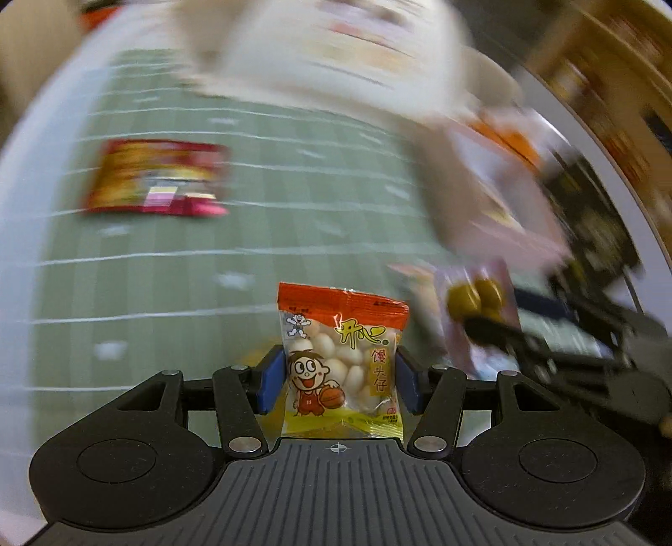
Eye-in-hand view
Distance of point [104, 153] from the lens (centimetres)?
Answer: approximately 22.1 centimetres
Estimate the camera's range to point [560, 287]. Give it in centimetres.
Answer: approximately 40.2 centimetres
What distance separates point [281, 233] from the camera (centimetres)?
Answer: approximately 26.7 centimetres
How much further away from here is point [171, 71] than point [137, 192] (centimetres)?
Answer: approximately 10.9 centimetres
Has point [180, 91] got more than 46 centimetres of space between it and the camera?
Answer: no
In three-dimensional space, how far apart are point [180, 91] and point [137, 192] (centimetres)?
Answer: approximately 19.1 centimetres
